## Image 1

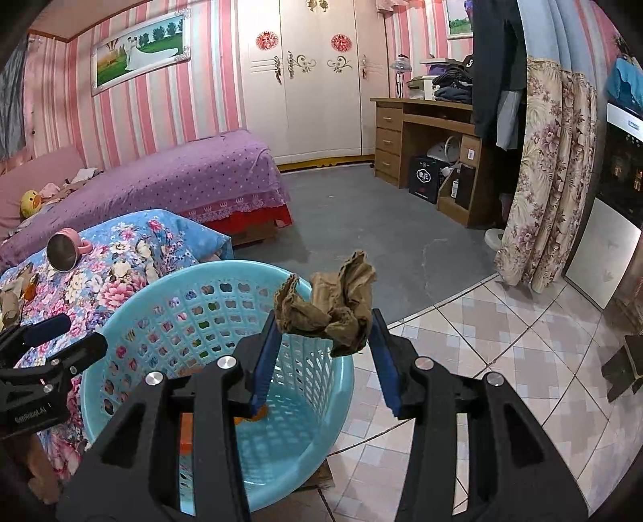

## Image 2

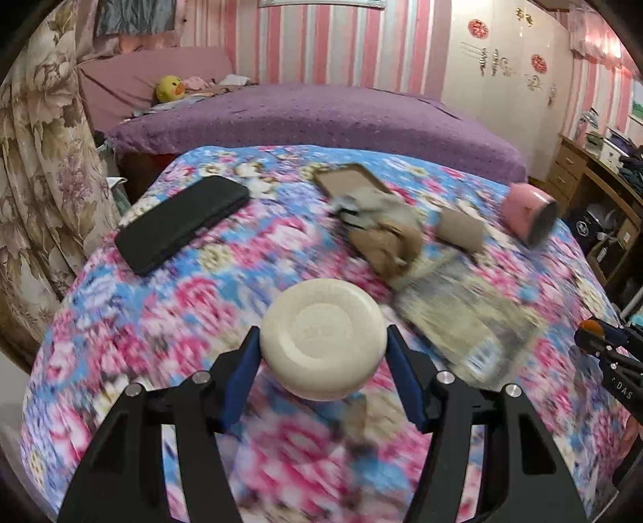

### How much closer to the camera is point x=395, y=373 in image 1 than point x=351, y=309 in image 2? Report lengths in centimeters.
3.8

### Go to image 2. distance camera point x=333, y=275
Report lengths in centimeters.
19.7

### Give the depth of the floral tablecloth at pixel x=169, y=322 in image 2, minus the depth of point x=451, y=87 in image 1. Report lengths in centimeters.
-91.1

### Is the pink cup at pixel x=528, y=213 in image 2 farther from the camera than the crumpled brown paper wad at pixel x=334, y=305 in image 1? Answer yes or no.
yes

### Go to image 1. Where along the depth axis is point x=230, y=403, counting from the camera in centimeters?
6.0

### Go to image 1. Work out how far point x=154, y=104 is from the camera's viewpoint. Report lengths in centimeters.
196.8

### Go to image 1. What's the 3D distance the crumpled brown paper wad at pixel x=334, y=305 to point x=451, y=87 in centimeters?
158.4

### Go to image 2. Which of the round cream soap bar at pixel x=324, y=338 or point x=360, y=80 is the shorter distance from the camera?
round cream soap bar at pixel x=324, y=338

